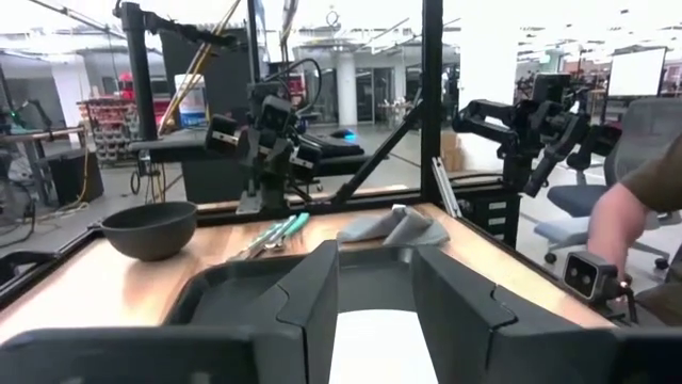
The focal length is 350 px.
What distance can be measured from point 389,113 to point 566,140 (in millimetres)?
3921

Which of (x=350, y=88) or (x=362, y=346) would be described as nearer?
(x=362, y=346)

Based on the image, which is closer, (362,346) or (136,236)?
(362,346)

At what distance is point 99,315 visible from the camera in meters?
0.448

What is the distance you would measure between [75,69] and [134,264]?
5.328 m

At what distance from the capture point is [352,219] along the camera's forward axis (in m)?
0.731

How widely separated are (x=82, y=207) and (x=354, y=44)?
3.767 metres

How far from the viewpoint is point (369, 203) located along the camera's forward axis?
78.2 cm

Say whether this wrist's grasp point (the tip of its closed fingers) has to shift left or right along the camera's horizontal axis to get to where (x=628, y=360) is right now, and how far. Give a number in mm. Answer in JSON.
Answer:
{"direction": "right", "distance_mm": 19}

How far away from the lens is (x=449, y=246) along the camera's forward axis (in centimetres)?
58.8

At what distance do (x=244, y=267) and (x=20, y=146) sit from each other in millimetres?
4628

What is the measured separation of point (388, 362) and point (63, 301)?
46.8 cm

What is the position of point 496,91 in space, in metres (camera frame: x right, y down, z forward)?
(1.549, -1.060, 3.502)

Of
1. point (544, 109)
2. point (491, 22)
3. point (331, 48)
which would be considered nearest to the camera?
point (544, 109)

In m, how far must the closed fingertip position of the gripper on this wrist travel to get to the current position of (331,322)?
0.028

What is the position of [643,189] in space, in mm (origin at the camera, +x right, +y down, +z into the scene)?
(470, -9, 537)

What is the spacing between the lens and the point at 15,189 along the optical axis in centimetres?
344.6

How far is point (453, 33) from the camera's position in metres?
3.491

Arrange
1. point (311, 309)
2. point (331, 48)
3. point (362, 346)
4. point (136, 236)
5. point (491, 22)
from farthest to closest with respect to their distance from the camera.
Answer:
point (331, 48), point (491, 22), point (136, 236), point (362, 346), point (311, 309)

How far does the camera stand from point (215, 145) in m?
0.573

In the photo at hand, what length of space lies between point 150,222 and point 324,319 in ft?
2.198

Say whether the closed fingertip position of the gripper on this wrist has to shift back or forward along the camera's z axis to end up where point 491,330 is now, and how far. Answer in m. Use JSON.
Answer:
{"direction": "back", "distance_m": 0.051}

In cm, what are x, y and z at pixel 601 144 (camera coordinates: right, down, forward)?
(50.5, -9.9, 67.0)

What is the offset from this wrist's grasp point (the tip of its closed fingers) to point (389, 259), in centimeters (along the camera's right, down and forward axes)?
(6.0, 8.1, 42.7)

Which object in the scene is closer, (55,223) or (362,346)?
(362,346)

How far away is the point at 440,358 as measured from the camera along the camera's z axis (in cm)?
8.1

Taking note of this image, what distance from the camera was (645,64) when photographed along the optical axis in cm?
326.8
